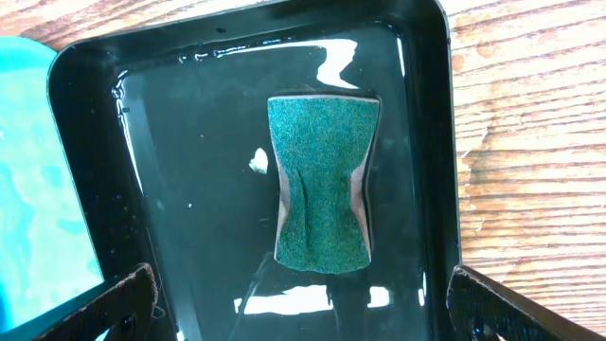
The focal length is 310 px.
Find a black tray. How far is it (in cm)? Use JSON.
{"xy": [161, 90], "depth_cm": 18.2}
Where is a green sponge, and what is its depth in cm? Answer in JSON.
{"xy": [323, 124], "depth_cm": 14.9}
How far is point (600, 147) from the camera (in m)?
0.167
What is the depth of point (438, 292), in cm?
18.1
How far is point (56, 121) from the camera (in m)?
0.150
